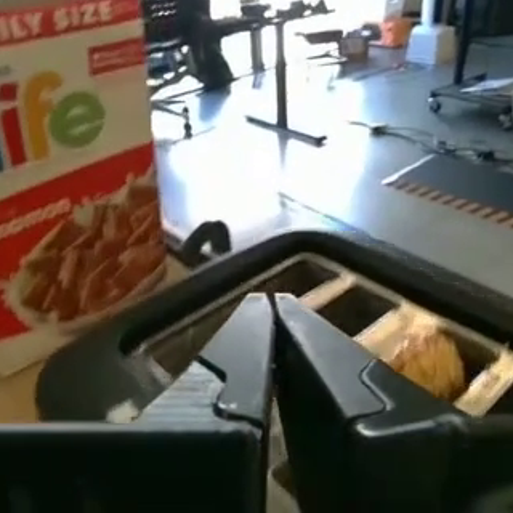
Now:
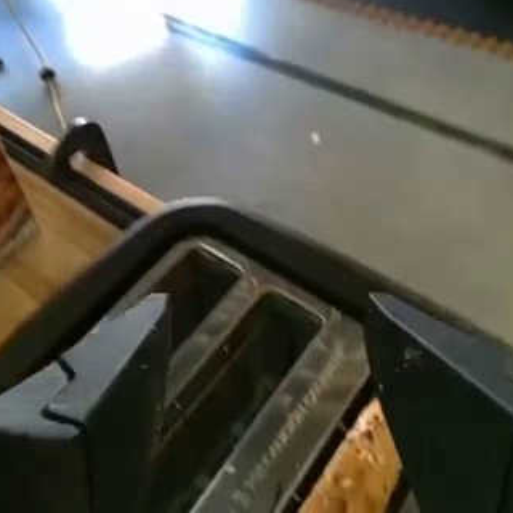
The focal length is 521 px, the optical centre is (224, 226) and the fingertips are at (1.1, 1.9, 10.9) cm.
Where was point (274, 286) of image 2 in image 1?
[360, 283]
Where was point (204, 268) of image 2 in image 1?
[308, 275]
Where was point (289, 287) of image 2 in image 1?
[372, 285]
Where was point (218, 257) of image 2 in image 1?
[319, 266]
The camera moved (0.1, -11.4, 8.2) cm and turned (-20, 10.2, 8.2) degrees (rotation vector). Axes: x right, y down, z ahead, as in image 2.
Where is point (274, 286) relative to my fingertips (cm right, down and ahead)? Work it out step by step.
Same point in image 1: (360, 283)
Lens distortion: small
Corrected for the turn = (360, 283) rotated by (20, -10.2, -8.2) degrees = (260, 86)
Parallax in y = 86 − 286 = -200 px
Pixels from centre = 86 − 226 = -140 px
Depth = (focal length × move down − pixels from centre × move ahead) ÷ parallax = (521 × (-11.4) − (-140) × 8.2) ÷ (-200) = (-5939.4 − (-1148)) ÷ (-200) = -4791.4 ÷ (-200) = 24.0 cm
Right of the camera = (x − centre x) × depth ÷ focal length = (274 − 224) × 24.0 ÷ 521 = 2.3 cm
Down from the camera = (y − centre y) × depth ÷ focal length = (286 − 226) × 24.0 ÷ 521 = 2.8 cm
Offset = (right, down, depth) − fingertips = (2.3, 2.8, 24.0) − (1.1, 1.9, 10.9) = (1.2, 0.9, 13.1) cm
Would closing now pinch that exact spot? no
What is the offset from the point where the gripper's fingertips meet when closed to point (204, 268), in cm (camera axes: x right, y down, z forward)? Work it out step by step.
Same point in image 1: (308, 275)
Lens distortion: small
Corrected for the turn = (308, 275) rotated by (20, -10.2, -8.2) degrees = (208, 85)
Parallax in y = 85 − 268 = -183 px
Pixels from centre = 85 − 226 = -141 px
Depth = (focal length × move down − pixels from centre × move ahead) ÷ parallax = (521 × (-11.4) − (-141) × 8.2) ÷ (-183) = (-5939.4 − (-1156.2)) ÷ (-183) = -4783.2 ÷ (-183) = 26.1 cm
Right of the camera = (x − centre x) × depth ÷ focal length = (204 − 224) × 26.1 ÷ 521 = -1.0 cm
Down from the camera = (y − centre y) × depth ÷ focal length = (268 − 226) × 26.1 ÷ 521 = 2.1 cm
Offset = (right, down, depth) − fingertips = (-1.0, 2.1, 26.1) − (1.1, 1.9, 10.9) = (-2.1, 0.2, 15.2) cm
Would closing now pinch that exact spot? no
